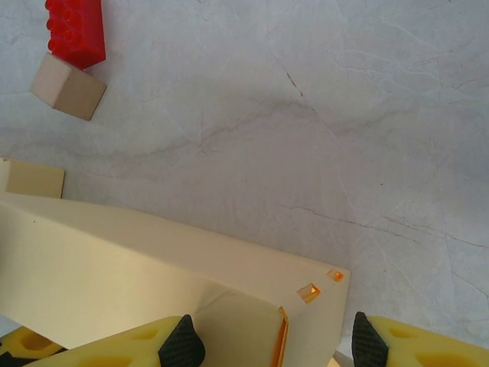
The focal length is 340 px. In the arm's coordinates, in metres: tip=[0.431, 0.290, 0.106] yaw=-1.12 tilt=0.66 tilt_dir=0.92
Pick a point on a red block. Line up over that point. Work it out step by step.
Red block: at (74, 29)
Spot straight below the gripper: (273, 334)
Error right in the picture ≈ -0.169 m
Error up in the picture ≈ 0.175 m
Picture right, in the arm's axes = (cos(yaw), sin(yaw)) = (cos(-1.12), sin(-1.12)) = (0.436, -0.900)
Picture up, in the arm's axes = (-sin(yaw), cos(yaw)) = (0.900, 0.436)
Move = error right × picture right + error up × picture up = -0.169 × (0.436, -0.900) + 0.175 × (0.900, 0.436) = (0.084, 0.228) m
Goal = tip + move = (0.431, 0.290) + (0.084, 0.228) = (0.515, 0.518) m
Distance to move = √(0.084² + 0.228²) = 0.243 m
Already lined up (within 0.02 m)? 0.243 ≥ 0.02, so no
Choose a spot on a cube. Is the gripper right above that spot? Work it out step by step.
Cube: at (69, 87)
Spot straight below the gripper: (273, 334)
Error right in the picture ≈ -0.165 m
Error up in the picture ≈ 0.131 m
Picture right, in the arm's axes = (cos(yaw), sin(yaw)) = (cos(-1.12), sin(-1.12)) = (0.436, -0.900)
Picture up, in the arm's axes = (-sin(yaw), cos(yaw)) = (0.900, 0.436)
Move = error right × picture right + error up × picture up = -0.165 × (0.436, -0.900) + 0.131 × (0.900, 0.436) = (0.046, 0.206) m
Goal = tip + move = (0.431, 0.290) + (0.046, 0.206) = (0.477, 0.496) m
Distance to move = √(0.046² + 0.206²) = 0.211 m
Lined up (within 0.02 m)? 0.211 ≥ 0.02, so no
